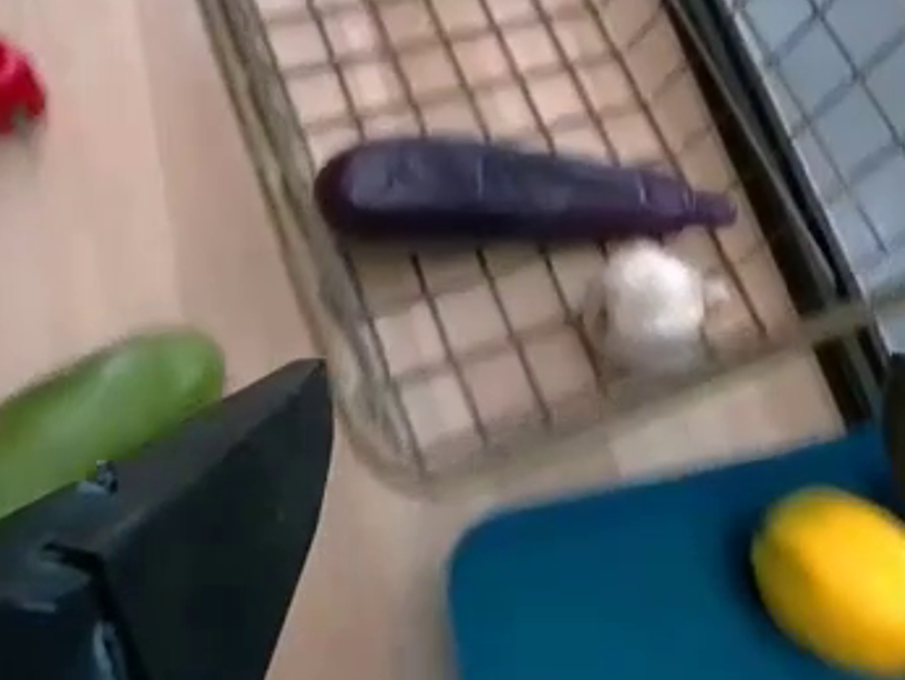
Someone wants to drag the green cucumber to the white garlic. Do they drag it right or left in the picture? Answer in JSON.

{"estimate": "right"}

if the fingers only open to 3.6 inches, is the white garlic too wide for them? Answer in JSON.

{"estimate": false}

In the image, should the white garlic move up or down to reach the green cucumber? Answer in JSON.

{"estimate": "down"}

